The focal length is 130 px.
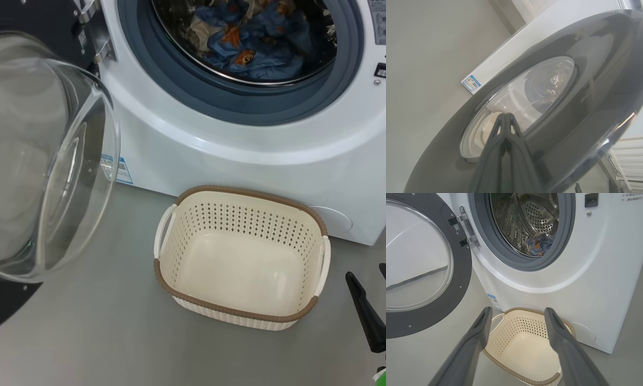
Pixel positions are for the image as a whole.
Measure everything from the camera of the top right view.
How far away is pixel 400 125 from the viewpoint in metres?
0.477

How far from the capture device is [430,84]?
59.7 cm

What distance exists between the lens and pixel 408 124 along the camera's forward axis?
49.7cm

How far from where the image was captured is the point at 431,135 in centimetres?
54.0

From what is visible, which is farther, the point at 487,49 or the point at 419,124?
the point at 487,49

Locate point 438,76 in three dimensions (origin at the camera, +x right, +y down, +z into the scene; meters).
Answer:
(-0.375, -0.099, 0.635)

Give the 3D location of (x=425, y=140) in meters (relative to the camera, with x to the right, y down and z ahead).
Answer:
(-0.362, 0.182, 0.521)

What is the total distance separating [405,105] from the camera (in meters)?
0.507

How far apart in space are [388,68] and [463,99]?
0.337 meters

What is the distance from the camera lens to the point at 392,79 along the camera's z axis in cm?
49.5

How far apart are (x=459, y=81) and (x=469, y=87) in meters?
0.063

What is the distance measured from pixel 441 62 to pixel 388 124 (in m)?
0.360

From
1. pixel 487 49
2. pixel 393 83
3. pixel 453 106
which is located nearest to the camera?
pixel 393 83

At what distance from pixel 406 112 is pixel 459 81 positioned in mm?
285

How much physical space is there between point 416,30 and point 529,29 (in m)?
0.577

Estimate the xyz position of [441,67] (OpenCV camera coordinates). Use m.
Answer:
(-0.374, -0.151, 0.659)

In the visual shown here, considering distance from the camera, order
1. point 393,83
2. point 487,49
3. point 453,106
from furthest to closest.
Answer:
point 487,49 > point 453,106 > point 393,83

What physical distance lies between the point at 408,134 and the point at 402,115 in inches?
2.99

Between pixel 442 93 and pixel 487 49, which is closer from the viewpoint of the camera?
pixel 442 93

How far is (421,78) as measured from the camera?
57.3 cm

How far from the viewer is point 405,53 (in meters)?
0.554

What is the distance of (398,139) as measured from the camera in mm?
461
